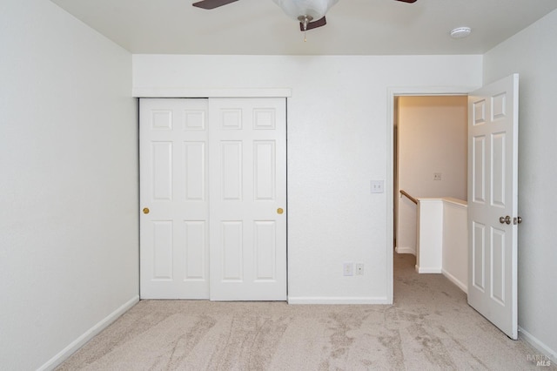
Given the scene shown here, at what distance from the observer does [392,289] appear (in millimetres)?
2979

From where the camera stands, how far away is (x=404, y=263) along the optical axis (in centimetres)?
417

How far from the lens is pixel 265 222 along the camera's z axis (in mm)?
2967

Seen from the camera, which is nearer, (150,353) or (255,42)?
(150,353)

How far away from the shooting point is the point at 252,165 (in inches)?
116

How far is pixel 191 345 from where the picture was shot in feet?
7.26

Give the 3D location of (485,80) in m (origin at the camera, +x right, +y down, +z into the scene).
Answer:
(1.91, -0.97, 2.82)

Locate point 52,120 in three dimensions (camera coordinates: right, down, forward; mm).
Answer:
(-1462, -420, 1977)

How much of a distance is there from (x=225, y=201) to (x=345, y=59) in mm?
1763

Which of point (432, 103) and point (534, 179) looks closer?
point (534, 179)

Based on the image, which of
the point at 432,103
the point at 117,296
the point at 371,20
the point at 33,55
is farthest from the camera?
the point at 432,103

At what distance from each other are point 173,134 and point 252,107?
821mm

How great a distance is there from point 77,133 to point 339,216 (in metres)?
2.25

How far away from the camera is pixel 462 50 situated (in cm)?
274

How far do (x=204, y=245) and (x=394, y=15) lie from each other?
2523mm

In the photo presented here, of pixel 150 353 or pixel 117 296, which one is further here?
pixel 117 296

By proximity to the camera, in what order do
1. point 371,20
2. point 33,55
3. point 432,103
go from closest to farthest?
point 33,55 → point 371,20 → point 432,103

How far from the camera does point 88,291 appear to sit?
230 cm

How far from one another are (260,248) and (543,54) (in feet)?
8.82

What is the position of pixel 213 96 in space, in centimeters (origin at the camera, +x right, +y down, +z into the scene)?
(-61, -84, 288)

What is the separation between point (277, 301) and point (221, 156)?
151cm

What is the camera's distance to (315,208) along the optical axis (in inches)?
115

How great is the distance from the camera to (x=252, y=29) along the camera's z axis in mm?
2357
